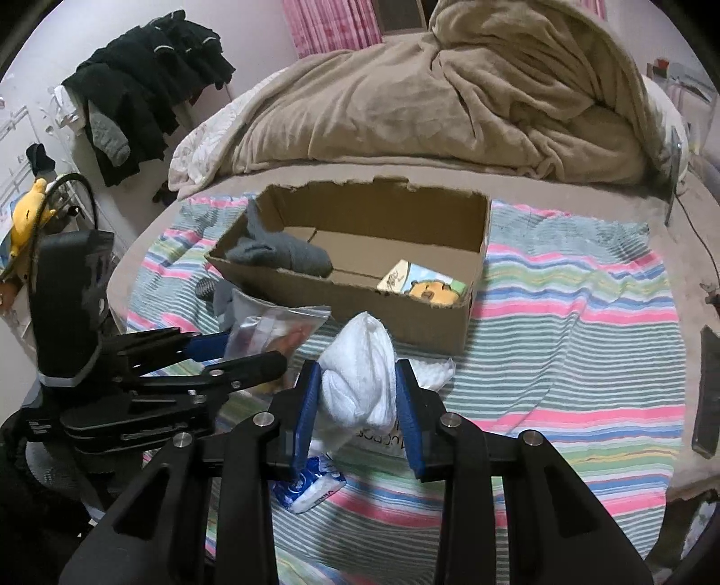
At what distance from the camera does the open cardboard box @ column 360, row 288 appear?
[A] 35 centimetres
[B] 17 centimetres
B
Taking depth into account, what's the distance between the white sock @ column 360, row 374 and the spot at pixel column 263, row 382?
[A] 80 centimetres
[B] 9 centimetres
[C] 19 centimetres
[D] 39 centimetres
B
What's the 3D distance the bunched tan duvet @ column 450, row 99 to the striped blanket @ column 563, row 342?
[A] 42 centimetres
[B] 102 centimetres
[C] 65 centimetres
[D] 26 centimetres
A
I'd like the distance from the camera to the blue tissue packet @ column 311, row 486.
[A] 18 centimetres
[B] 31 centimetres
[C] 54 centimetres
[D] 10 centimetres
A
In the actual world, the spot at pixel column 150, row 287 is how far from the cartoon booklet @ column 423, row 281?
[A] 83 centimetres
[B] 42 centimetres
B
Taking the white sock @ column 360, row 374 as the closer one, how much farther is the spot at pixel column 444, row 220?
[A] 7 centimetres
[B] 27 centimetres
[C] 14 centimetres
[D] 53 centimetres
C
